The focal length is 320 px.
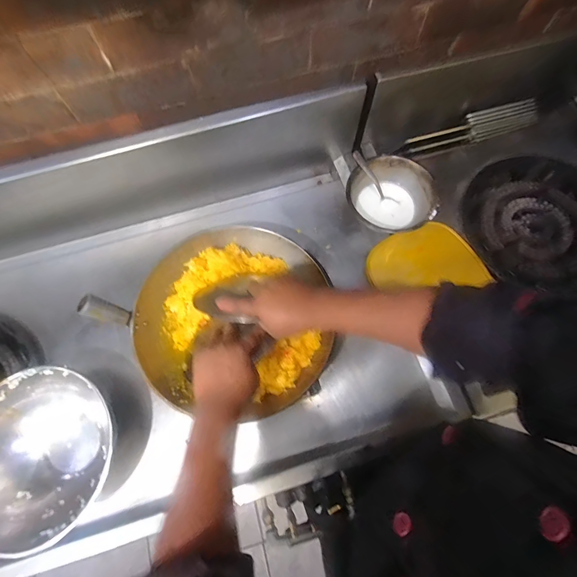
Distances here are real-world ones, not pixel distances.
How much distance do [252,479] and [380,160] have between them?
650 mm

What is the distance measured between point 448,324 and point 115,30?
0.570m

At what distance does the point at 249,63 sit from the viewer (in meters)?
0.532

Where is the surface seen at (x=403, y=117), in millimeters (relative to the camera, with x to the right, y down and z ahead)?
(285, -425, 793)

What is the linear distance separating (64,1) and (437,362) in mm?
623

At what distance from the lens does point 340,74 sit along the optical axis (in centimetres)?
61.5

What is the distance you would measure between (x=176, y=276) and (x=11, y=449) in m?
0.396

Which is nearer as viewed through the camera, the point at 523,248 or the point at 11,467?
the point at 11,467

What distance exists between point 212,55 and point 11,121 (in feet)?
1.152

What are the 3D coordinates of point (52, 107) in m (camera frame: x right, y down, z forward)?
(-0.387, -0.297, 0.510)

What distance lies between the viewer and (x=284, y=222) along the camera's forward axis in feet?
2.394

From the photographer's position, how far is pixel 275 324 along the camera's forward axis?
455 mm

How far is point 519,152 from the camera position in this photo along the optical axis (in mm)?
742

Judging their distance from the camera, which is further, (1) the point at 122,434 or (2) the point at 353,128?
(2) the point at 353,128

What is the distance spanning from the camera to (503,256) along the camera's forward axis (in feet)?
2.304

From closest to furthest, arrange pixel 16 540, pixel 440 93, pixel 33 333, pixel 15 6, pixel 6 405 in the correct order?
pixel 15 6 < pixel 16 540 < pixel 6 405 < pixel 33 333 < pixel 440 93

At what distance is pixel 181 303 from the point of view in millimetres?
612

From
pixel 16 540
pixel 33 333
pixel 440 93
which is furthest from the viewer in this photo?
pixel 440 93

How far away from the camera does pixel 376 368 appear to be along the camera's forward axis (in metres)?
0.634

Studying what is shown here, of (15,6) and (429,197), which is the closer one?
(15,6)

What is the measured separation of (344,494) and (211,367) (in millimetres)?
385

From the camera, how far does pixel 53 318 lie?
674mm

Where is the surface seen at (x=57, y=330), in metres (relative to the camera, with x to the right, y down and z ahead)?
(-0.477, 0.085, 0.662)
